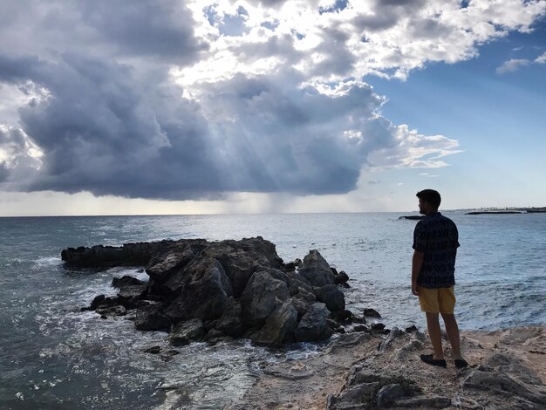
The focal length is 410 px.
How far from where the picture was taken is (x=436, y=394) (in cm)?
653

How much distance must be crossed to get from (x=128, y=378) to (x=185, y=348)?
2724 mm

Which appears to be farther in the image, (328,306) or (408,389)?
(328,306)

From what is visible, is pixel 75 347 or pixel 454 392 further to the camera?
pixel 75 347

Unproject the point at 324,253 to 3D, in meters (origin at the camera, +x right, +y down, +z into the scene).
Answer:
(6.25, 5.83, 49.12)

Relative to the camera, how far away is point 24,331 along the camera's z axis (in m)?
16.1

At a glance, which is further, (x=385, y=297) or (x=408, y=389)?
(x=385, y=297)

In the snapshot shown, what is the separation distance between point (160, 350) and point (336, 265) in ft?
86.4

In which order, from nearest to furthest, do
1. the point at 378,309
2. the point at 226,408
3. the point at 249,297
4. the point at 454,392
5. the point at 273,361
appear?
1. the point at 454,392
2. the point at 226,408
3. the point at 273,361
4. the point at 249,297
5. the point at 378,309

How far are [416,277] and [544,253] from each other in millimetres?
42142

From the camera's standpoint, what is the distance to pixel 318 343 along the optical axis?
1355cm

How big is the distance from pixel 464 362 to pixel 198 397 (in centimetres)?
578

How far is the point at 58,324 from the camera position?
17.2 metres

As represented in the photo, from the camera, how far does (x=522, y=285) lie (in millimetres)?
23625

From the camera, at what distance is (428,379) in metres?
7.02

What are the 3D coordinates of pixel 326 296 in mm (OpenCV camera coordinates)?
(2454, 4170, 18656)

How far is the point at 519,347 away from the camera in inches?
428

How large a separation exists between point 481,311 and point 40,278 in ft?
97.5

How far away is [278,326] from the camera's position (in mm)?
13750

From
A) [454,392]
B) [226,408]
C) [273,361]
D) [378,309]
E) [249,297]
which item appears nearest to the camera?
[454,392]

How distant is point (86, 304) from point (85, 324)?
16.7 ft

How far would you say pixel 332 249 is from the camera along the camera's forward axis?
5312 centimetres

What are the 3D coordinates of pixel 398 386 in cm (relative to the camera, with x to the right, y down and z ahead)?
(206, 299, 671)
